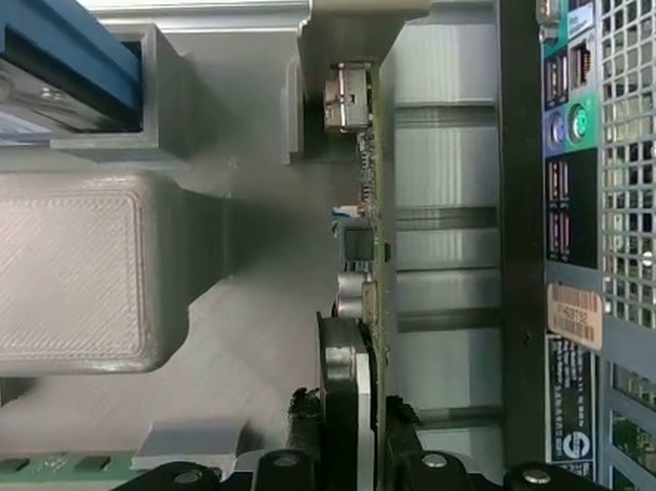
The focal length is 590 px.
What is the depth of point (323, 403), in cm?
13.8
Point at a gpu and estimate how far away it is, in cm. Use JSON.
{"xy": [363, 250], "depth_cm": 14.8}
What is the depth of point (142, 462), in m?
0.199
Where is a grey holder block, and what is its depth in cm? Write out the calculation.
Pixel: (59, 271)
Edges: (90, 172), (94, 373)
Apparent size = sqrt((94 - 90)^2 + (373 - 172)^2) = 201 px
True size: about 2.8 cm
Distance from the camera = focal length * true size / apparent size = 590 * 2.8 / 201 = 8.2 cm
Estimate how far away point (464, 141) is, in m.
0.228
